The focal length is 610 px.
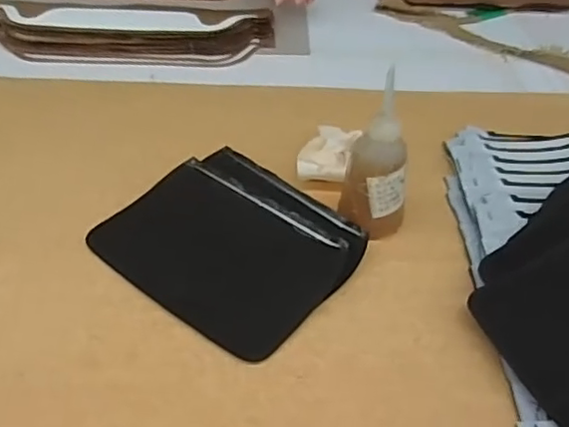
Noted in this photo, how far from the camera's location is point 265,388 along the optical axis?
47.6 centimetres

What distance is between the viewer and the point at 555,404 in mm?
451

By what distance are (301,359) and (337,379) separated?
34 mm

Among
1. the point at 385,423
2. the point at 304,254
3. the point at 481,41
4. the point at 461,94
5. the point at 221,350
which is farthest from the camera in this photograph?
the point at 481,41

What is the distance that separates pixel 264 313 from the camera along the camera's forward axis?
52.2 cm

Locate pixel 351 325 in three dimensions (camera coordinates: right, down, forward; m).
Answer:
(0.058, 0.098, 0.526)

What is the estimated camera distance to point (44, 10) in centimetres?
88.4

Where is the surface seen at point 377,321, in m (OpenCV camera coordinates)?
(0.082, 0.095, 0.532)

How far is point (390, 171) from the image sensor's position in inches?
22.15

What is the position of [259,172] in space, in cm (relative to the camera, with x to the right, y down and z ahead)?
(-2.6, -4.4, 64.2)

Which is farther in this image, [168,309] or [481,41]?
[481,41]

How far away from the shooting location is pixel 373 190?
57.3 centimetres

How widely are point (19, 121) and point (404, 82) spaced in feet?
1.606

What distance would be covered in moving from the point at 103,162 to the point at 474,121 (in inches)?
18.12

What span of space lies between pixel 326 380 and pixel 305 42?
1.944 ft

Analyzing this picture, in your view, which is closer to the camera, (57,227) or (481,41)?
(57,227)

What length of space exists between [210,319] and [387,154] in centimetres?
21.7

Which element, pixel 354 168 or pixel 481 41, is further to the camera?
pixel 481 41

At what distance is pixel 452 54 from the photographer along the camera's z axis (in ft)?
2.957

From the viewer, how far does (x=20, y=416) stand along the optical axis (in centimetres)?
45.6

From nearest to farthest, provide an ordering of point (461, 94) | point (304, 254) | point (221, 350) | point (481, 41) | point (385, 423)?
point (385, 423) < point (221, 350) < point (304, 254) < point (461, 94) < point (481, 41)

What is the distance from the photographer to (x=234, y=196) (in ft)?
1.988

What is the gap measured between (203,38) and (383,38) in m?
0.273
